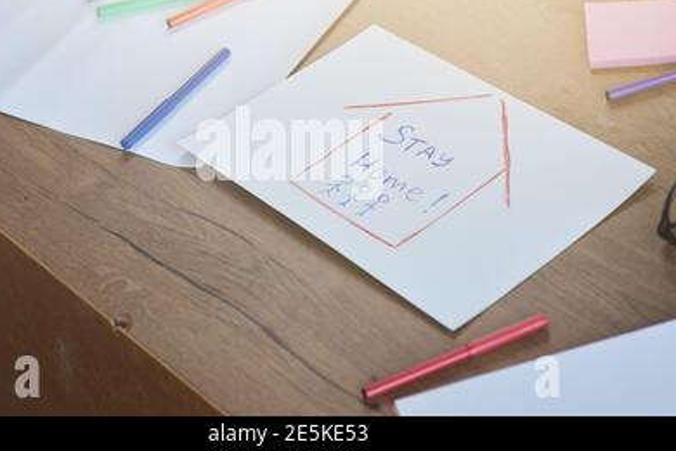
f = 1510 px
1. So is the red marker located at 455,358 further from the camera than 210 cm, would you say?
No
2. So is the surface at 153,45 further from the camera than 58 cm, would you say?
Yes
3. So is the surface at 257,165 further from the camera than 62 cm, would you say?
Yes
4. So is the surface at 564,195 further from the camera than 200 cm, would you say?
No
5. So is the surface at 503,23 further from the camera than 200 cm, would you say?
No
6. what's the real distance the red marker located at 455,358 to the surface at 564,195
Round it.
I get 7 in.
